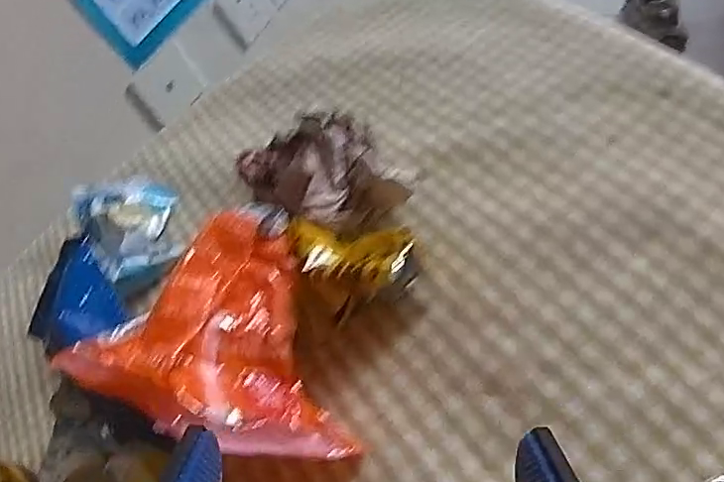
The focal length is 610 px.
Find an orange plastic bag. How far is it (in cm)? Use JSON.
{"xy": [207, 357], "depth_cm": 21.9}
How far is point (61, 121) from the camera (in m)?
0.627
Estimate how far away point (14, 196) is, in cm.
60.4
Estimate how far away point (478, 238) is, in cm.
26.7
